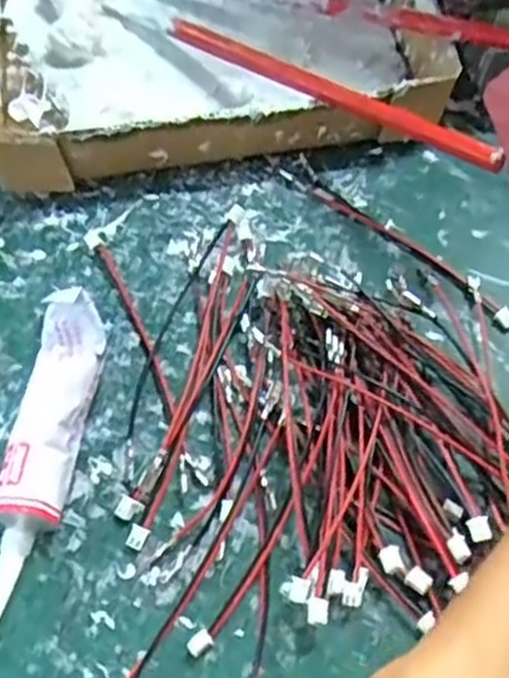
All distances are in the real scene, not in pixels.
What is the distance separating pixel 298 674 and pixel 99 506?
100 mm

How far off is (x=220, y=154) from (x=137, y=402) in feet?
0.457

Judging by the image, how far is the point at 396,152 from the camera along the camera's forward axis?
39.2 cm

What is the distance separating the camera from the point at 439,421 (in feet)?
1.010

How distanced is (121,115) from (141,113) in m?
0.010

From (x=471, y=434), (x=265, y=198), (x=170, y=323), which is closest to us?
(x=471, y=434)

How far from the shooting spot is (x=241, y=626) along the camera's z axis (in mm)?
285

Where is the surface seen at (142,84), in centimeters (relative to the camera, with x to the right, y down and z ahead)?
(-6.0, -13.9, 42.5)

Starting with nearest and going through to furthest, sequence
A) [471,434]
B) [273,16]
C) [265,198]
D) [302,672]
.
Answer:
1. [302,672]
2. [471,434]
3. [265,198]
4. [273,16]

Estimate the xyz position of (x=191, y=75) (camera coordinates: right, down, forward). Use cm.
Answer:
(-3.4, -14.6, 42.7)

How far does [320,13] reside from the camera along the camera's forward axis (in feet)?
1.384

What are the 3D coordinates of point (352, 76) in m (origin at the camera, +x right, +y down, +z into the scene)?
(0.057, -0.153, 0.441)

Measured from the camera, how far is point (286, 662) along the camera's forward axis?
10.98 inches

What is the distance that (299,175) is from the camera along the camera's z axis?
0.392 metres

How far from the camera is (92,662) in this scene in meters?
0.284

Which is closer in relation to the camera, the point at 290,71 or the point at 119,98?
the point at 290,71

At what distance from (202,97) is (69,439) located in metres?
0.205

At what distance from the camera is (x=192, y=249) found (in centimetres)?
36.8

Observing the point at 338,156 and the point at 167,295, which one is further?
the point at 338,156

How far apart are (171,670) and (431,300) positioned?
187 mm

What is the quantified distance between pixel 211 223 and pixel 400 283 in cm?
9.7

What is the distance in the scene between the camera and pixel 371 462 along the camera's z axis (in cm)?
30.5

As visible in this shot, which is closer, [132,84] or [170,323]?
[170,323]
